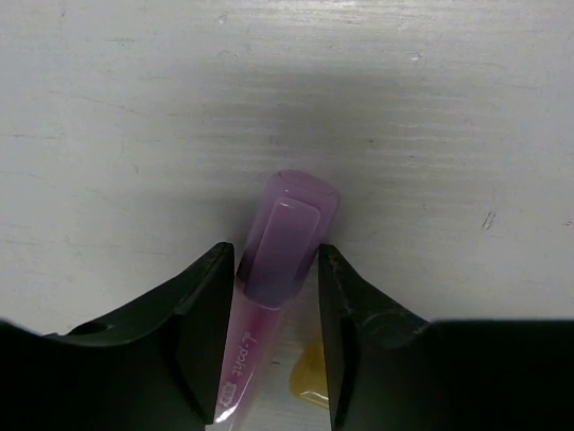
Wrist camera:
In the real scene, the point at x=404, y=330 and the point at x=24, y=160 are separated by 5.7 inches, point to point.
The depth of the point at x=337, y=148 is 5.4 inches.
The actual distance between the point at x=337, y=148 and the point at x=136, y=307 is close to 3.1 inches.
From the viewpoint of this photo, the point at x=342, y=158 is 5.4 inches away.
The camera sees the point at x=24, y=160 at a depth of 5.9 inches.
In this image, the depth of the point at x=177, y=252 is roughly 6.2 inches.
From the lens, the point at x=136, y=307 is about 3.5 inches away.
